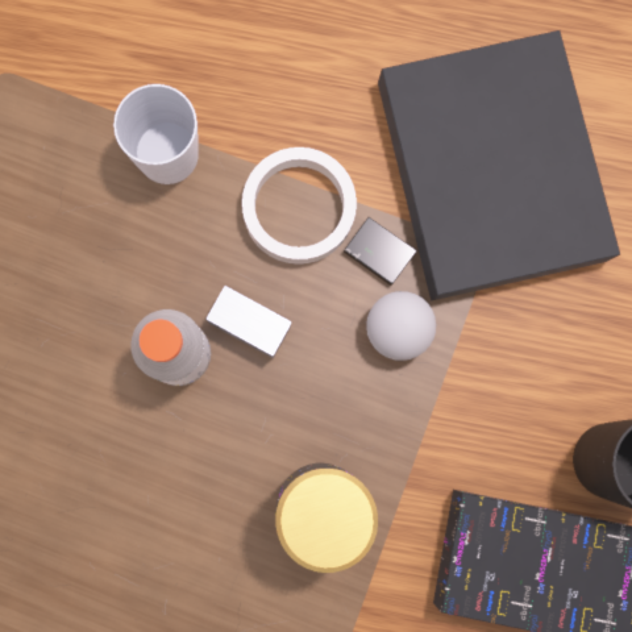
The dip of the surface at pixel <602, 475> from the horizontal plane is 88 deg.
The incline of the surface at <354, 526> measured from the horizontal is 0 deg.
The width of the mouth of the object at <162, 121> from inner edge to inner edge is 2.4 inches.
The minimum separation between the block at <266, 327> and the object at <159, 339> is 0.4 inches.
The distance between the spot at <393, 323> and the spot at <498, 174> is 6.2 inches.
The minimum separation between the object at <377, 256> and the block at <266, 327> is 3.1 inches.
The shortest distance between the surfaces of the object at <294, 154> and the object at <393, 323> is 2.3 inches.
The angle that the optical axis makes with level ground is 83 deg.
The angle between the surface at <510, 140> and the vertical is 90 deg.
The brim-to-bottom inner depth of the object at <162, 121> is 3.0 inches.
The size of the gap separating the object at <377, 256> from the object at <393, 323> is 0.5 inches.
